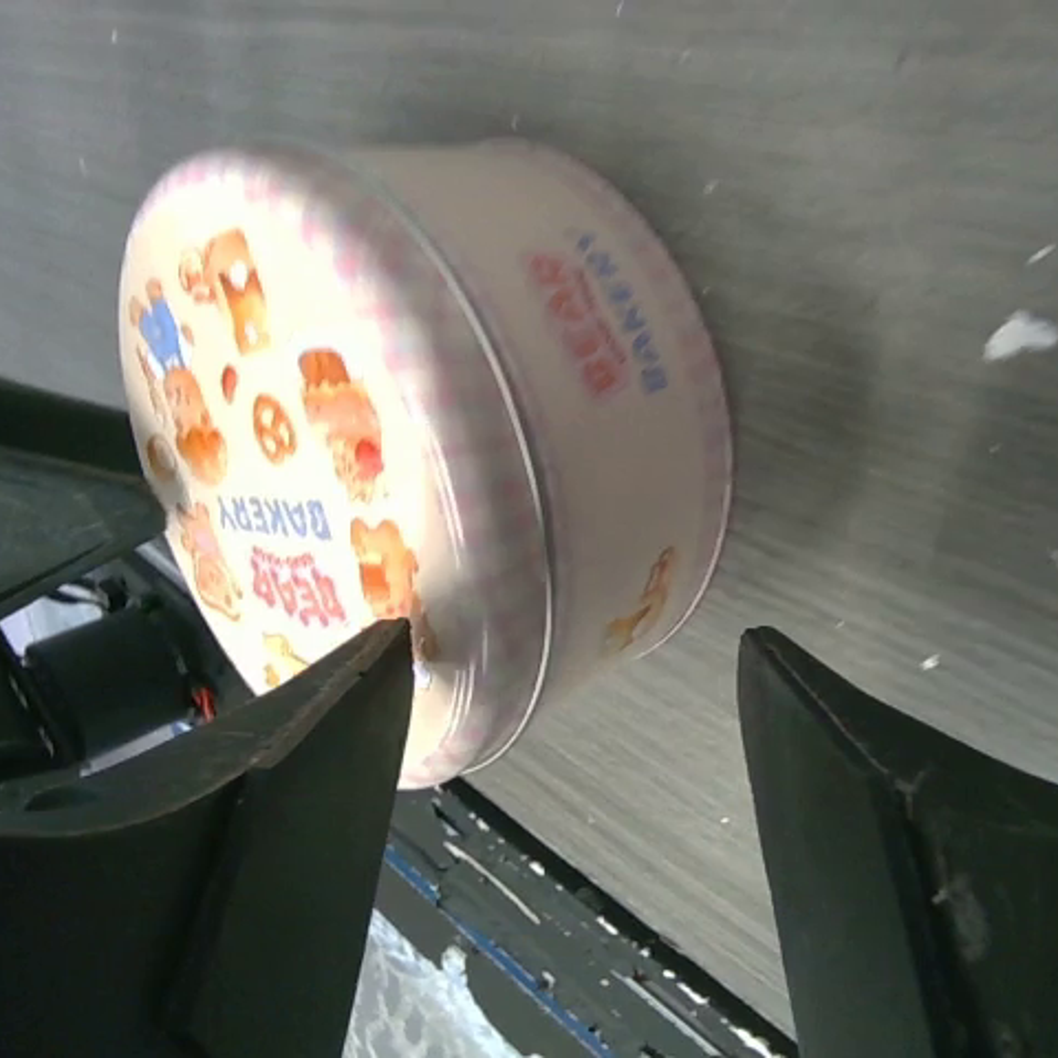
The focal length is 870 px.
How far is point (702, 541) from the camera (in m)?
0.18
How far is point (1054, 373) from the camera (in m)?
0.13
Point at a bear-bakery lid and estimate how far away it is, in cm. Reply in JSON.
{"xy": [336, 461], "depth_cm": 15.1}
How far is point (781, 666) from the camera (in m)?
0.12
